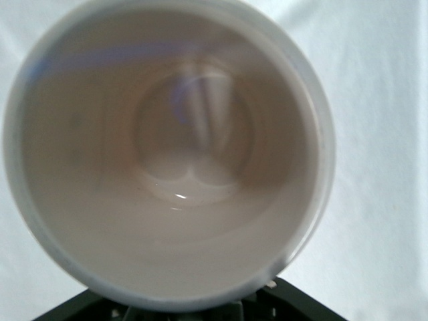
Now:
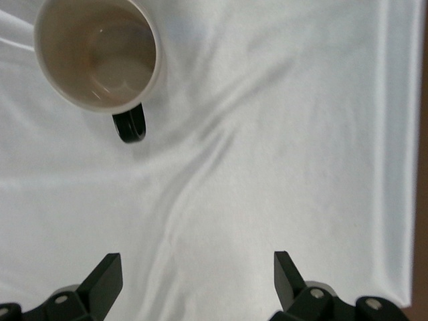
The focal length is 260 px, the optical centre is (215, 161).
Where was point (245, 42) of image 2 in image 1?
out of view
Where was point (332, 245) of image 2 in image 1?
[365, 233]
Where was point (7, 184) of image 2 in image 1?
out of view
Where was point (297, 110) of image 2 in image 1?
[323, 57]
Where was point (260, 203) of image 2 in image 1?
hidden
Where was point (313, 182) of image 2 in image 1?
[342, 147]
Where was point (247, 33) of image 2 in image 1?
out of view
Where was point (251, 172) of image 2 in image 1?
hidden
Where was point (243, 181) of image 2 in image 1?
hidden
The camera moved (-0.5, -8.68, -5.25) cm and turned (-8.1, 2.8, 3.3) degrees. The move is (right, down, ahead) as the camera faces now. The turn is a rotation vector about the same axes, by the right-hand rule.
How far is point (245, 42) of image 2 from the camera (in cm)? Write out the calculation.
Same point in image 1: out of view, so can't triangulate
Depth by eye ≈ 27.5 cm
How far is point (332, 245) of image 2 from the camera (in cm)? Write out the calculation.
Same point in image 1: (365, 233)
Lens distortion: small
With the camera's turn undone = (365, 233) rotated by (8.1, -2.8, -3.3) degrees = (348, 185)
Disparity in y = 185 - 245 = -60 px
Pixels from centre = 185 - 161 = 24 px
Depth = (focal length × move down - pixels from centre × move ahead) / disparity = (260 × (-8.68) - 24 × (-5.25)) / (-60) = (-2256.8 - (-126)) / (-60) = -2130.8 / (-60) = 35.5 cm
